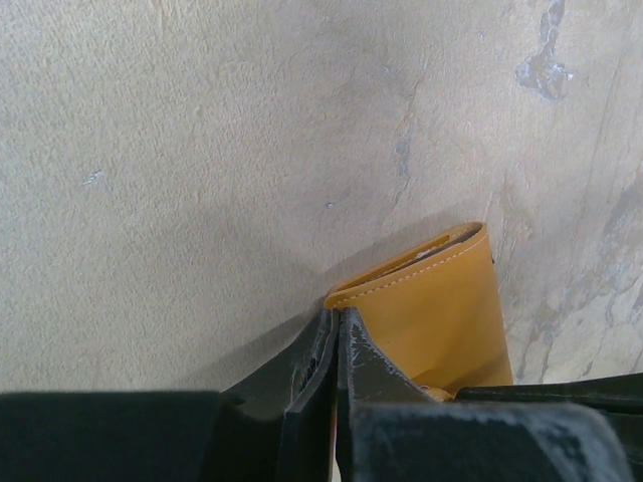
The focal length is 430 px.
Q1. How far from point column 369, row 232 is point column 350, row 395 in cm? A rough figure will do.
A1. About 9 centimeters

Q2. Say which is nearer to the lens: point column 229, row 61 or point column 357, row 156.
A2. Point column 229, row 61

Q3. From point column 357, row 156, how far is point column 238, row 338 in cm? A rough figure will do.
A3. About 8 centimeters

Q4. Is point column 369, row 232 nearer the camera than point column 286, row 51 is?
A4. No

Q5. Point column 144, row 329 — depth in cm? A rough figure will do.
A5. About 14 centimeters

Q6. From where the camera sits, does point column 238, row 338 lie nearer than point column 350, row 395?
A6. No

